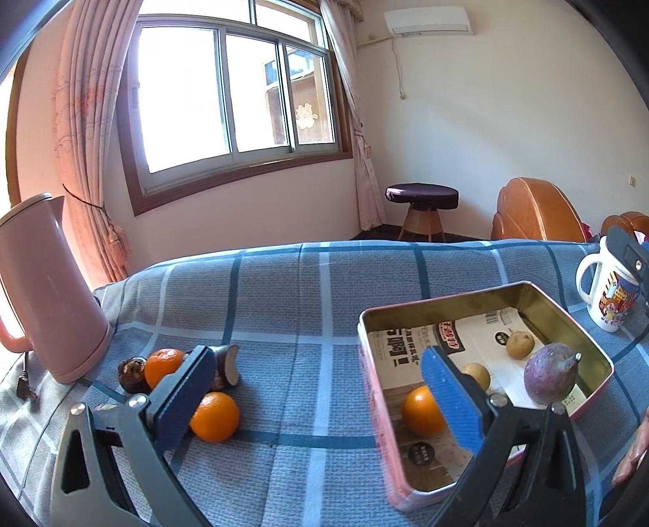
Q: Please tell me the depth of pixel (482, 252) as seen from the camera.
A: 0.25 meters.
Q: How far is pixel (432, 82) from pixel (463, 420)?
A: 2.54 meters.
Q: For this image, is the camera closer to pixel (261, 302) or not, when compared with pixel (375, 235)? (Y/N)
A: Y.
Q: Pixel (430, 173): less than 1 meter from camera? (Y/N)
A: N.
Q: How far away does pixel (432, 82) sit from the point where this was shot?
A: 1.54 meters.
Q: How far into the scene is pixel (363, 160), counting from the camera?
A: 2.06 meters.
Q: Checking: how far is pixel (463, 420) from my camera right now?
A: 0.07 meters.
